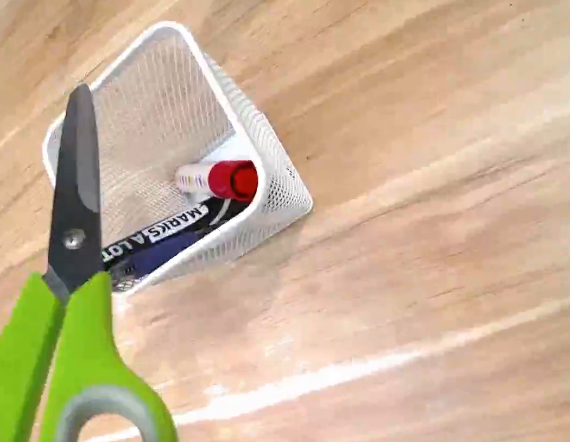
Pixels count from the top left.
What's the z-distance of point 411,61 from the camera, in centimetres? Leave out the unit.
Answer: 30.7
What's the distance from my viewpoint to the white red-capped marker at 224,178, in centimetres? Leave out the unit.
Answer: 22.9
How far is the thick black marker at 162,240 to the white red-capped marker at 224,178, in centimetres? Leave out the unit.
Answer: 4.3
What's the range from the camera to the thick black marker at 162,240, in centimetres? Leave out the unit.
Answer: 24.3
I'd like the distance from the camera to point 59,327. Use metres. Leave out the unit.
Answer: 0.124
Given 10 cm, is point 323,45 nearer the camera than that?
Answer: No
